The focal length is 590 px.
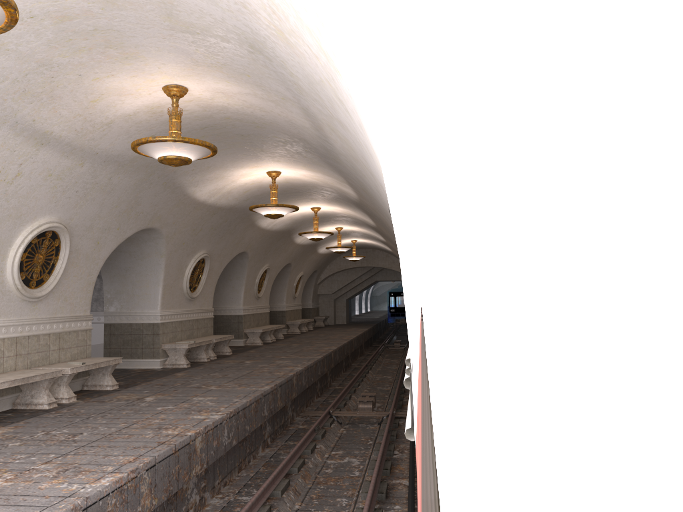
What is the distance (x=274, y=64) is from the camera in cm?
523

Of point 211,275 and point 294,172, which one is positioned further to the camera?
point 211,275

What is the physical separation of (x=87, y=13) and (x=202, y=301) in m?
10.6

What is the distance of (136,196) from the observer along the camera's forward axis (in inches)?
397

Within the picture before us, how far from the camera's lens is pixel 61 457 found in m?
5.49

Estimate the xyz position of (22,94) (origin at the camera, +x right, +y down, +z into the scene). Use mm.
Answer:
(-3410, -1728, 6321)

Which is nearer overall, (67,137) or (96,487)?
(96,487)

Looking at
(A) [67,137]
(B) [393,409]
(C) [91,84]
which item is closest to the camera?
(C) [91,84]

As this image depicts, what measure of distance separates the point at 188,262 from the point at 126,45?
8.32 m

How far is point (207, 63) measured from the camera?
6.27 meters

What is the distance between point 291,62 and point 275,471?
532 centimetres

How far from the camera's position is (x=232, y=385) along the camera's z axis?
391 inches

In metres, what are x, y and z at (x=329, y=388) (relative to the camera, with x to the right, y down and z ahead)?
(-0.32, 3.64, 16.25)

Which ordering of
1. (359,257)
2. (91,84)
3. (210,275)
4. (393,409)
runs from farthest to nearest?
(359,257)
(210,275)
(393,409)
(91,84)

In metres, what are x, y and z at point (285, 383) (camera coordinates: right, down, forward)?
(-1.02, 2.31, 10.69)

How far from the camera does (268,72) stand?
5702 millimetres

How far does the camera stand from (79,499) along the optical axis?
433 cm

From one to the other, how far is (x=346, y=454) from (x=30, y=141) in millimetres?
6597

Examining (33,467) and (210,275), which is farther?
(210,275)

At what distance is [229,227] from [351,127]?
419 inches

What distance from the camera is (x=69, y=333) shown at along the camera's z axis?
31.1ft

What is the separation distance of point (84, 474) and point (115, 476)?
0.30m

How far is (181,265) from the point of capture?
532 inches
